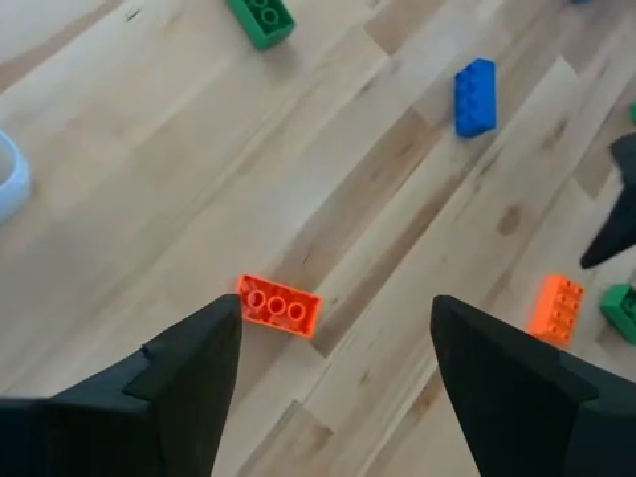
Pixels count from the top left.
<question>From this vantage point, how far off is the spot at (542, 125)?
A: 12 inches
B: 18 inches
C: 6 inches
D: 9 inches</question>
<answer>B: 18 inches</answer>
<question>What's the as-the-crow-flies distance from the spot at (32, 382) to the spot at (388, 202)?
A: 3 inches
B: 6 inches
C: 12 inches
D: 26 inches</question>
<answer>C: 12 inches</answer>
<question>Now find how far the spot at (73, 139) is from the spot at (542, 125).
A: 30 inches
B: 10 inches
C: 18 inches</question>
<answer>C: 18 inches</answer>
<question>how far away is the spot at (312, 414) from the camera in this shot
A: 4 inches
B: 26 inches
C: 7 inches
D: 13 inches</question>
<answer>D: 13 inches</answer>
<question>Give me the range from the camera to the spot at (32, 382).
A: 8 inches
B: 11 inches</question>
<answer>B: 11 inches</answer>
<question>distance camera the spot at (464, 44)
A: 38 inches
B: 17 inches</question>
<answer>B: 17 inches</answer>
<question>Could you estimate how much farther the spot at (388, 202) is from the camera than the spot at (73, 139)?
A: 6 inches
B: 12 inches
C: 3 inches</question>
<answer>C: 3 inches</answer>
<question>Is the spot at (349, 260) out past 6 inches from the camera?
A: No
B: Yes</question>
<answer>B: Yes</answer>
